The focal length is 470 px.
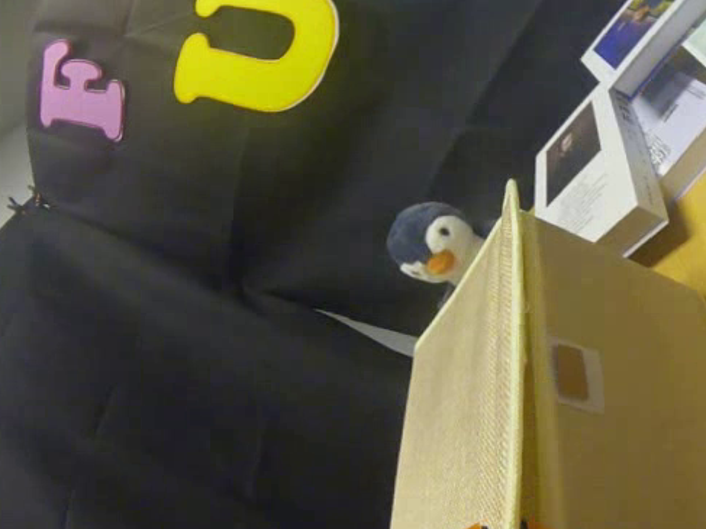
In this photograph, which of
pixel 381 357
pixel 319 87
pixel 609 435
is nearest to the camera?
pixel 609 435

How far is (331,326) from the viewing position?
1138 millimetres

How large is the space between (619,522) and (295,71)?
2.820ft

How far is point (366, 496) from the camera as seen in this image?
2.891 feet

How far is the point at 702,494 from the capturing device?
154mm

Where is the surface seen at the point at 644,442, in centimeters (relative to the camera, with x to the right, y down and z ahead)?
(12.7, 9.0, 16.8)

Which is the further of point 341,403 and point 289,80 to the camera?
point 341,403

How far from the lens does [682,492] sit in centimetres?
15.3

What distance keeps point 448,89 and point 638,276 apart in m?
0.610

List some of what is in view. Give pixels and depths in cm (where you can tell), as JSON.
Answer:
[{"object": "box", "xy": [650, 455], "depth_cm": 16.4}, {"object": "lid", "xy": [489, 383]}]

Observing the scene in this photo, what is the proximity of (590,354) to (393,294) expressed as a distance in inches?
36.58

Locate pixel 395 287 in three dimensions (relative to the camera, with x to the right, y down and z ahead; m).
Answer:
(0.097, 0.061, 1.104)

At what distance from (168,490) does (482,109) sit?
965 millimetres

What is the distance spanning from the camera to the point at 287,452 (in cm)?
90.4

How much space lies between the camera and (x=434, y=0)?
0.650 metres

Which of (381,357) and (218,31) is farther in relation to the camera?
(381,357)

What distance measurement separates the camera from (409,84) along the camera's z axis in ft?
2.524

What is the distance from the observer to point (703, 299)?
0.928ft
